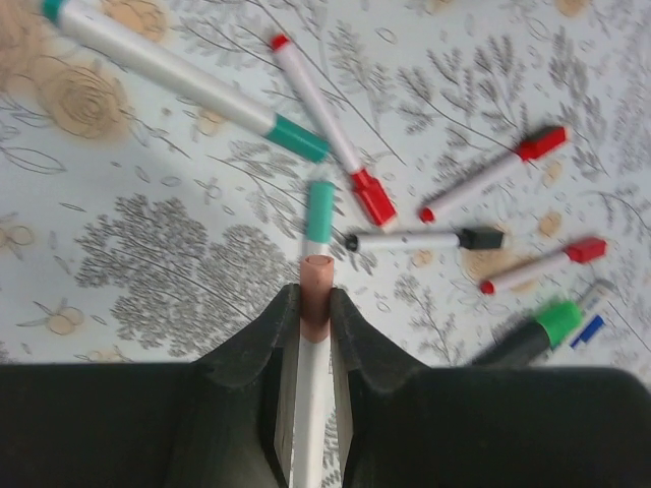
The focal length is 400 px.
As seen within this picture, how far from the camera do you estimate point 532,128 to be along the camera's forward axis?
0.806 feet

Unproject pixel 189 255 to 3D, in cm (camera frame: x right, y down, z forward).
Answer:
(-6.2, 0.4, 19.4)

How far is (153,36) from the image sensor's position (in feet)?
0.529

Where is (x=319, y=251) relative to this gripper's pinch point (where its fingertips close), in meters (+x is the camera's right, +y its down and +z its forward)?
(0.003, -0.016, 0.059)

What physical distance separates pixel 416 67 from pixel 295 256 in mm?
117

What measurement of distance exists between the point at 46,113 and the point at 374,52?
14.8 cm

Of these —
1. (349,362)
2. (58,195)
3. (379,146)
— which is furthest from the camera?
(379,146)

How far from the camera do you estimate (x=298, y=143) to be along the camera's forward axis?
0.186 m

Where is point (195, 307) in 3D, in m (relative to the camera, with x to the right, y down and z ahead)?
(-0.062, 0.030, 0.203)

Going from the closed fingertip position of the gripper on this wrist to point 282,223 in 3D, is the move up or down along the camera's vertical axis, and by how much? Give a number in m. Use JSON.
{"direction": "up", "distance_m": 0.031}

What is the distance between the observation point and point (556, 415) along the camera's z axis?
31 millimetres

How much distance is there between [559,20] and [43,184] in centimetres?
28.3

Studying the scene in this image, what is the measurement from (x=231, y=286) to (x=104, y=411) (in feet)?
0.581

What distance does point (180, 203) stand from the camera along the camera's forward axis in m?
0.185

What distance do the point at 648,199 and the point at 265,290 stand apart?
12.10 inches

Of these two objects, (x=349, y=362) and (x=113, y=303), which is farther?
(x=113, y=303)

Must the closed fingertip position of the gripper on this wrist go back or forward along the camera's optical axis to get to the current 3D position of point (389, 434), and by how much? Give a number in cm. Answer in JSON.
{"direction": "back", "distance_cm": 10.3}

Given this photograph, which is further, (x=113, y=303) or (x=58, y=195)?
(x=113, y=303)

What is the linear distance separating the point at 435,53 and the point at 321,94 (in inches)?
2.77

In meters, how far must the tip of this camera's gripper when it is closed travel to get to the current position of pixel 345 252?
0.078

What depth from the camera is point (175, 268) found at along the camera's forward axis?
0.634 feet

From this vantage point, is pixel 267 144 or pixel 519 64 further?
pixel 519 64

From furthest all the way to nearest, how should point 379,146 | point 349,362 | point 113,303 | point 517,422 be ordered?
point 379,146, point 113,303, point 349,362, point 517,422

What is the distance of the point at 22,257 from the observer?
0.168m

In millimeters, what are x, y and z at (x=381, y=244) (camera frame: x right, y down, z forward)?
(36, -2, 221)

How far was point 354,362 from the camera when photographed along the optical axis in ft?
0.257

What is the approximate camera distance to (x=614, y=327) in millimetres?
345
